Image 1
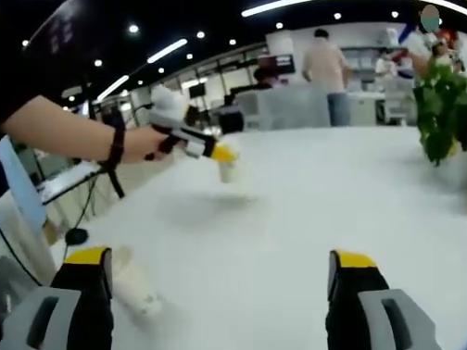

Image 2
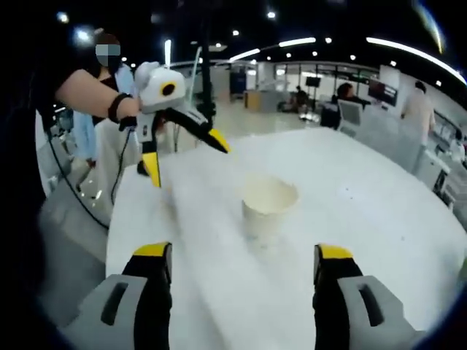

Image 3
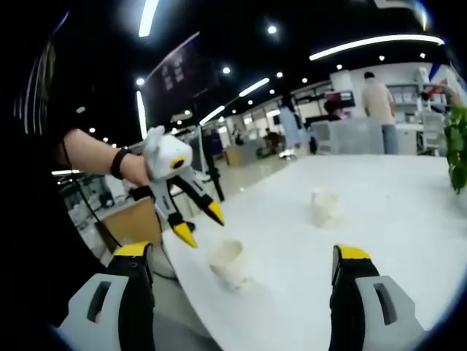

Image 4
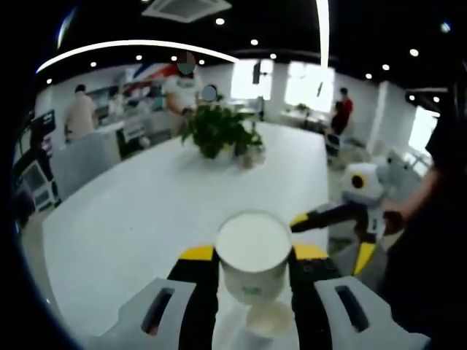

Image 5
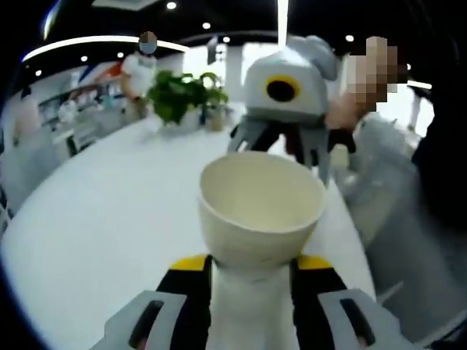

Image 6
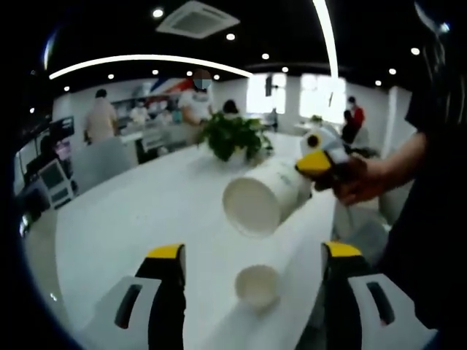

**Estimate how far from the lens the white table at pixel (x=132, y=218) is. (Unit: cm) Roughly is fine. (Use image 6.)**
44

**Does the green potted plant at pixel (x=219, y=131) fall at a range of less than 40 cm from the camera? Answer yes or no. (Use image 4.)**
No

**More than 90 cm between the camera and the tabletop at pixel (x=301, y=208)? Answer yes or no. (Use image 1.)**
No

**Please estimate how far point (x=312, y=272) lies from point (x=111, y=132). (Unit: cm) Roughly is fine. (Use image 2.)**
116

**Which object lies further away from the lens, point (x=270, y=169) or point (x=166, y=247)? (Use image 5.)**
point (x=166, y=247)

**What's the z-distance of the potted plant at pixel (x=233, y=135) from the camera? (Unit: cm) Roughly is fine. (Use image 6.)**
74

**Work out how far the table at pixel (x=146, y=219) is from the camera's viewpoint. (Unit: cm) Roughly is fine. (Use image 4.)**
44

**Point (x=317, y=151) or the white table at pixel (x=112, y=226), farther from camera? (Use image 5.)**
white table at pixel (x=112, y=226)

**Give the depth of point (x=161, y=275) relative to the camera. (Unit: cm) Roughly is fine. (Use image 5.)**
18

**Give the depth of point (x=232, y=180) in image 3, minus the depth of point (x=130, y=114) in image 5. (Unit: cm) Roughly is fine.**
298

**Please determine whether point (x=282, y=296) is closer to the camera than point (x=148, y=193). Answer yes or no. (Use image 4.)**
Yes

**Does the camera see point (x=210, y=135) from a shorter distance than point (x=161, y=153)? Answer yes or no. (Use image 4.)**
Yes

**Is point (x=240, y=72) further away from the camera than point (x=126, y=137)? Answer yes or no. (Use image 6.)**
Yes

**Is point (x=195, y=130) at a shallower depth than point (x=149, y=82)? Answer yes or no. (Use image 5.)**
Yes

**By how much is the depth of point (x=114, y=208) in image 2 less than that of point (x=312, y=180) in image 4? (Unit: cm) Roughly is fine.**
45

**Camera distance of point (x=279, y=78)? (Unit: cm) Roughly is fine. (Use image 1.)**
280

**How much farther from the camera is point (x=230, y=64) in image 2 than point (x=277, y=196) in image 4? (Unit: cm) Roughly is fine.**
394

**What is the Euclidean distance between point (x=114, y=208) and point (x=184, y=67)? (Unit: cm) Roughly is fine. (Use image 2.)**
597

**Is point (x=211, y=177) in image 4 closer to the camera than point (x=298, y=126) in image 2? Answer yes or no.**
Yes

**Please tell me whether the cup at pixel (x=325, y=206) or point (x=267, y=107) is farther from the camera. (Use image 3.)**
point (x=267, y=107)

